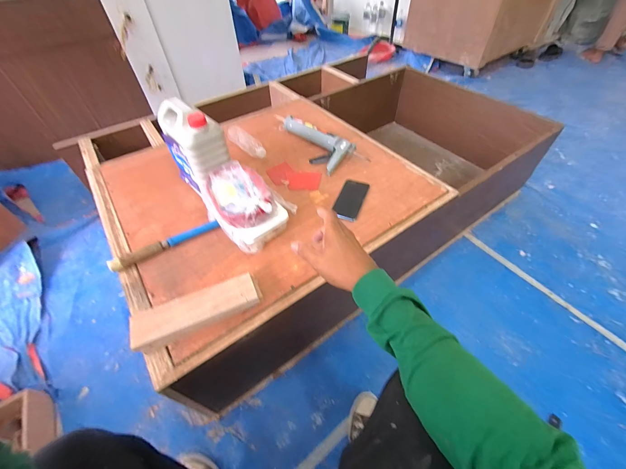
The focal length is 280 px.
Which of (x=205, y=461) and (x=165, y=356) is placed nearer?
(x=165, y=356)

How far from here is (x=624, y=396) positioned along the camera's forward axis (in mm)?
756

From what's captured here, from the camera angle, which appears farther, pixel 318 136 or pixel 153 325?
pixel 318 136

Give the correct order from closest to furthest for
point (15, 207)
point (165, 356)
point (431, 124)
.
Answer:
point (165, 356) < point (15, 207) < point (431, 124)

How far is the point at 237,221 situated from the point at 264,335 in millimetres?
357

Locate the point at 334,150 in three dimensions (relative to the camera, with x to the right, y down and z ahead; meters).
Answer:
(0.070, -0.268, 0.891)

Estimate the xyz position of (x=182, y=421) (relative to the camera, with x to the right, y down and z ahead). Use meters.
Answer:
(-0.335, 0.480, 0.717)

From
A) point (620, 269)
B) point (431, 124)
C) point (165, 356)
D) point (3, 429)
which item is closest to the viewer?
point (165, 356)

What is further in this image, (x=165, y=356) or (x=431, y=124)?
(x=431, y=124)

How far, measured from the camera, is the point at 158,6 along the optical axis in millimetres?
1320

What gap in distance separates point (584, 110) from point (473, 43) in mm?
769

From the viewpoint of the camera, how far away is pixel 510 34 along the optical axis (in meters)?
1.815

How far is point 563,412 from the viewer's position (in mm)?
739

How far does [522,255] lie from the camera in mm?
1059

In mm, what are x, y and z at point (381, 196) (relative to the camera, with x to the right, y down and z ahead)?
(195, -108, 796)

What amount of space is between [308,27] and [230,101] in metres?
1.691

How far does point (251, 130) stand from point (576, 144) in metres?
1.682

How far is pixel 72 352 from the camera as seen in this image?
33.78 inches

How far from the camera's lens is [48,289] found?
97.7 centimetres

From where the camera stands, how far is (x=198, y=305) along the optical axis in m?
0.548

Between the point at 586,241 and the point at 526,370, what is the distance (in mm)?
657

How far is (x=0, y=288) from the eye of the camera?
96.8 cm

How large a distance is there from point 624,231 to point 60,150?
7.048 feet
